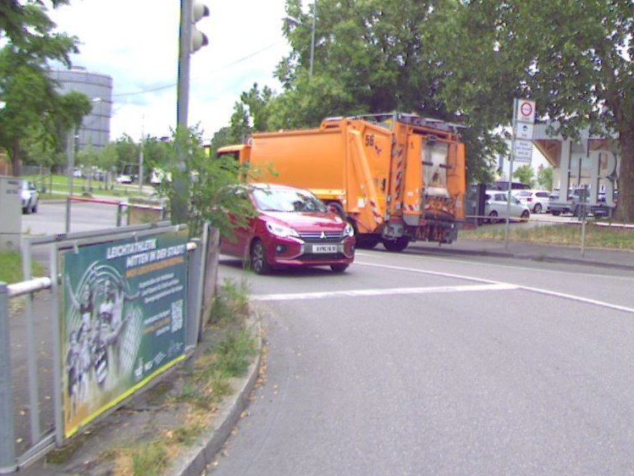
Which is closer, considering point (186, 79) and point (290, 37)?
point (186, 79)

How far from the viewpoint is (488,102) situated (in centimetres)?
2605

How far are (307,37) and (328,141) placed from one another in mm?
16617

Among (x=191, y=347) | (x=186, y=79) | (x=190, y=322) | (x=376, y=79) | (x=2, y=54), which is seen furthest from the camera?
(x=2, y=54)

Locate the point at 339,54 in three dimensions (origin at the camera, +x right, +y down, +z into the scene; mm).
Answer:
(1077, -7908, 37652)

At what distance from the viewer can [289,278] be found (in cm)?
1317

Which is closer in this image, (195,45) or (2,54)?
(195,45)

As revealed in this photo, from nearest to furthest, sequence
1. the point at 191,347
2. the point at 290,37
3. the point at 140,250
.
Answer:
1. the point at 140,250
2. the point at 191,347
3. the point at 290,37

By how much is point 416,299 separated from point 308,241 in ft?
10.6

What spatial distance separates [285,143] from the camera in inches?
979

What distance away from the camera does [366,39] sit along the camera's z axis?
1419 inches

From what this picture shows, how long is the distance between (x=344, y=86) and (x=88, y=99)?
105 ft

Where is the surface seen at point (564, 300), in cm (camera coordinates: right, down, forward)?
(327, 79, 1082)

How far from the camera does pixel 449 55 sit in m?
25.8

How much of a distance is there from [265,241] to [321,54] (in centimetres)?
3223

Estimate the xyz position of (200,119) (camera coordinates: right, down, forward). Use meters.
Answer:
(-0.93, -0.94, 7.05)

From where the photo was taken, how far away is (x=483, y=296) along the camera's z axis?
11152 millimetres

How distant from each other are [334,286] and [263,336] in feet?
14.4

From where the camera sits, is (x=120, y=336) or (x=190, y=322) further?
(x=190, y=322)

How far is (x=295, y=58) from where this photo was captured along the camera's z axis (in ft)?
134

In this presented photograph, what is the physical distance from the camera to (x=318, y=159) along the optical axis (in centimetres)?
2338

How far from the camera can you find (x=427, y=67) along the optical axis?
36.2 meters

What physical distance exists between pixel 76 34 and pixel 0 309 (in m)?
62.8
